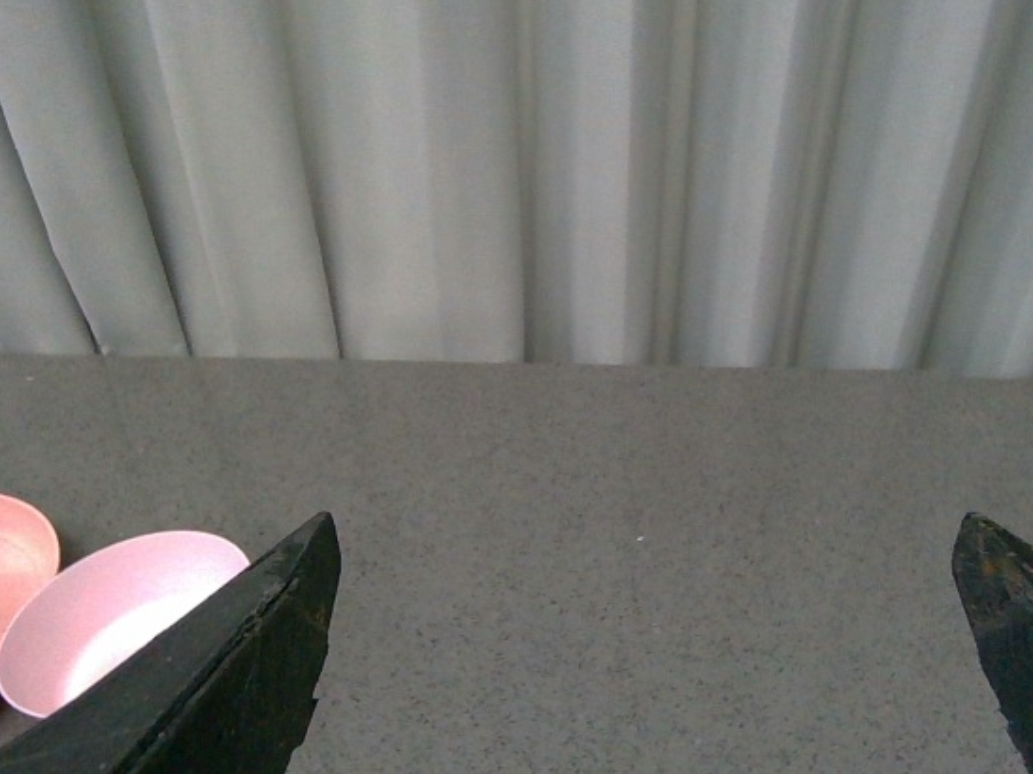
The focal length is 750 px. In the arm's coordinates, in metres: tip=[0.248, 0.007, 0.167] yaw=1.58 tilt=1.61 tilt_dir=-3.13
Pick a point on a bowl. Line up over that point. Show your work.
Bowl: at (119, 597)
Where the gripper would land: below the picture
Error right in the picture ≈ -0.274 m
Error up in the picture ≈ 0.237 m
Picture right, in the arm's axes = (cos(yaw), sin(yaw)) = (cos(1.58), sin(1.58)) = (-0.009, 1.000)
Picture up, in the arm's axes = (-sin(yaw), cos(yaw)) = (-1.000, -0.009)
Move = error right * picture right + error up * picture up = -0.274 * (-0.009, 1.000) + 0.237 * (-1.000, -0.009) = (-0.235, -0.276) m
Target = tip + move = (0.248, 0.007) + (-0.235, -0.276) = (0.013, -0.269) m
Distance to move = sqrt((-0.235)^2 + (-0.276)^2) = 0.362 m
Lined up to begin with (within 0.02 m)? 0.362 >= 0.02, so no
